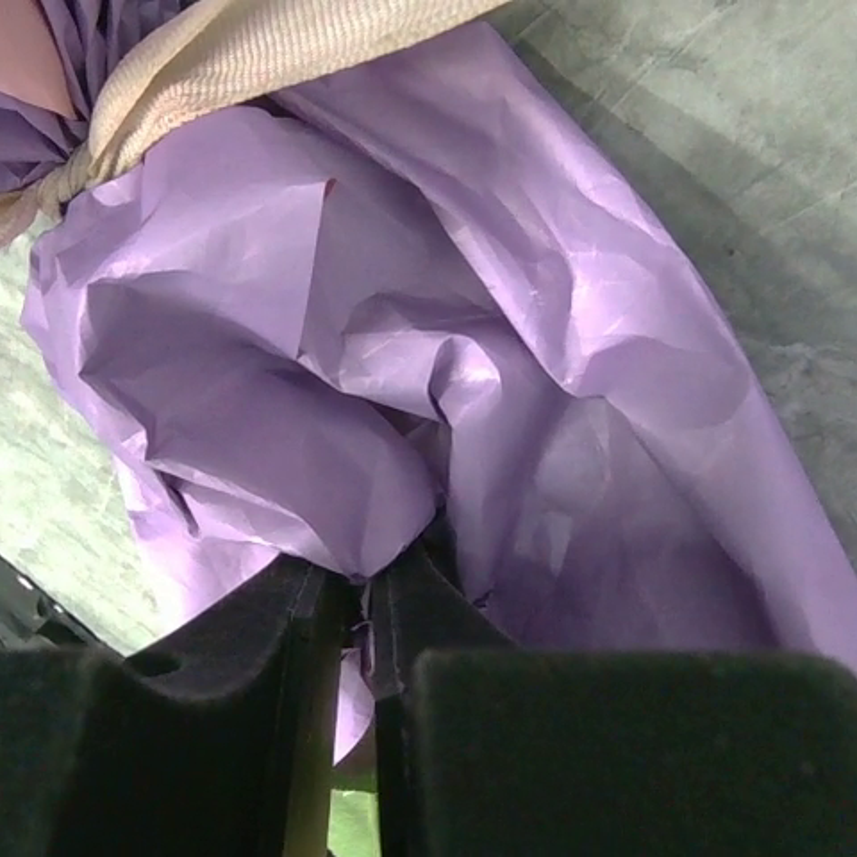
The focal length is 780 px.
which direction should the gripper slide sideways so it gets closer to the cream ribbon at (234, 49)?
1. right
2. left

2.

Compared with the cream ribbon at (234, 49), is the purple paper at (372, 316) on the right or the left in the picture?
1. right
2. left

1.

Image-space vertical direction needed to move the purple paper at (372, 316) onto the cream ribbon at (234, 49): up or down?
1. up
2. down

1.

